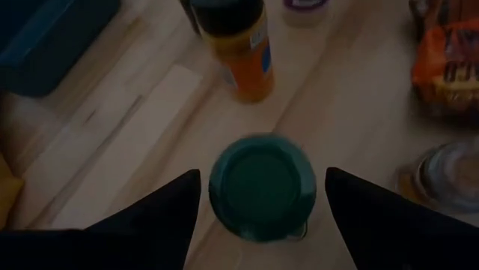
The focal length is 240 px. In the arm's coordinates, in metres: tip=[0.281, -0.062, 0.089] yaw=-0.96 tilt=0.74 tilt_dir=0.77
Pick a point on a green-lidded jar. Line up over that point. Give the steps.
Green-lidded jar: at (261, 187)
Going straight down, the gripper lands at: (263, 179)
Error right in the picture ≈ 0.000 m
Error up in the picture ≈ -0.005 m
Picture right, in the arm's axes = (cos(yaw), sin(yaw)) = (cos(-0.96), sin(-0.96)) = (0.574, -0.819)
Picture up, in the arm's axes = (-sin(yaw), cos(yaw)) = (0.819, 0.574)
Move = error right × picture right + error up × picture up = 0.000 × (0.574, -0.819) + (-0.005) × (0.819, 0.574) = (-0.004, -0.003) m
Goal = tip + move = (0.281, -0.062) + (-0.004, -0.003) = (0.277, -0.065) m
Length of the move = √((-0.004)² + (-0.003)²) = 0.005 m
Lined up to begin with (within 0.02 m)? 0.005 < 0.02, so yes
